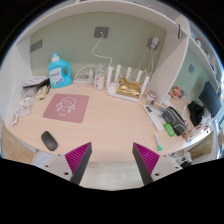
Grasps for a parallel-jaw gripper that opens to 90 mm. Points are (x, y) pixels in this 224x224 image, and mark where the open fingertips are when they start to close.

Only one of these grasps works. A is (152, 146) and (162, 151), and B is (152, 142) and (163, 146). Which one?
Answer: B

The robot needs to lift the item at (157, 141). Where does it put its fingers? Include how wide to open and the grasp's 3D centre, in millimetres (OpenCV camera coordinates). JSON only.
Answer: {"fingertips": [[153, 144], [161, 140]], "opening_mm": 65, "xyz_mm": [240, 161, 400]}

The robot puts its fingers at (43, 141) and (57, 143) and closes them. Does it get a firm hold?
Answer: No

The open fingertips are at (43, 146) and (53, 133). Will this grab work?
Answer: Yes

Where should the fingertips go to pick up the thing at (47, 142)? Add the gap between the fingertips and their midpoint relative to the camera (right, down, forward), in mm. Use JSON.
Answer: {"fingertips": [[44, 147], [54, 135]], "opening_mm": 86, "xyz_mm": [-291, 138, 308]}

